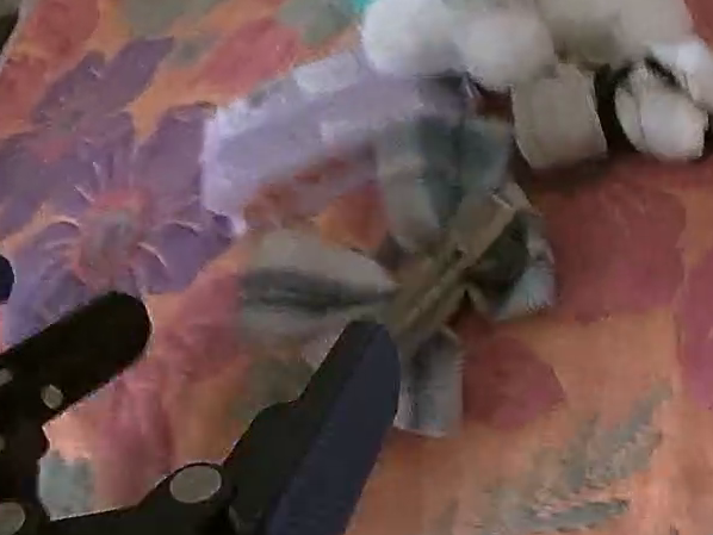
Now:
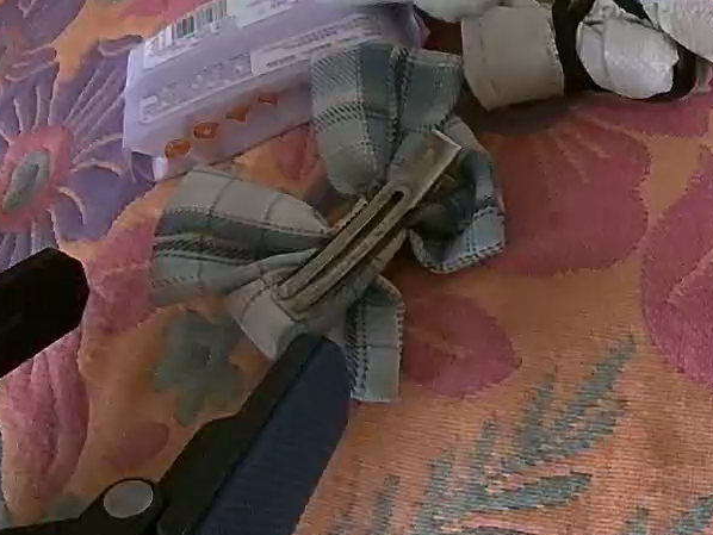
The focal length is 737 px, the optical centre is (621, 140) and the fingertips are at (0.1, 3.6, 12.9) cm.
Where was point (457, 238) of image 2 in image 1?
[511, 289]
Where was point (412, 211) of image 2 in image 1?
[471, 266]
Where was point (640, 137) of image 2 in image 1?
[677, 194]
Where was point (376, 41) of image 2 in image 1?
[434, 111]
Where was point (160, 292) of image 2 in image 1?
[242, 341]
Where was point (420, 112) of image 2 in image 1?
[476, 176]
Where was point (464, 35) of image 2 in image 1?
[514, 103]
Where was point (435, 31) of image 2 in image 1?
[488, 100]
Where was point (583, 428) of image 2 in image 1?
[623, 459]
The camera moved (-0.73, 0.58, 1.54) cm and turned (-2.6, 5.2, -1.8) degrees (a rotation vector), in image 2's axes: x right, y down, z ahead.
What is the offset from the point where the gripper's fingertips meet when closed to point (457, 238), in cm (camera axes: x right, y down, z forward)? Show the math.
In image 1: (511, 289)
Lens distortion: small
With the camera's turn undone = (511, 289) rotated by (2.6, -5.2, 1.8) degrees = (438, 252)
Shift in x = 438 − 457 = -19 px
Pixels from centre = 438 − 621 = -183 px
Depth = (focal length × move right − pixels from centre × move ahead) / shift = (737 × (-0.73) − (-183) × 1.54) / (-19) = (-538.01 − (-281.82)) / (-19) = -256.19 / (-19) = 13.5 cm
Right of the camera = (x − centre x) × depth / focal length = (457 − 621) × 13.5 / 737 = -3.0 cm
Down from the camera = (y − centre y) × depth / focal length = (238 − 140) × 13.5 / 737 = 1.8 cm
From the fingertips = (right, down, depth) − fingertips = (-3.0, 1.8, 13.5) − (0.1, 3.6, 12.9) = (-3.1, -1.8, 0.6) cm
Between the fingers? maybe
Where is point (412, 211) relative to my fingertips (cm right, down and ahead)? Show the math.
In image 1: (471, 266)
Lens distortion: too large to triangulate
Depth by eye ≈ 14.3 cm
Right of the camera = (x − centre x) × depth / focal length = (412 − 621) × 14.3 / 737 = -4.1 cm
Down from the camera = (y − centre y) × depth / focal length = (211 − 140) × 14.3 / 737 = 1.4 cm
From the fingertips = (right, down, depth) − fingertips = (-4.1, 1.4, 14.3) − (0.1, 3.6, 12.9) = (-4.2, -2.2, 1.4) cm
Between the fingers? no
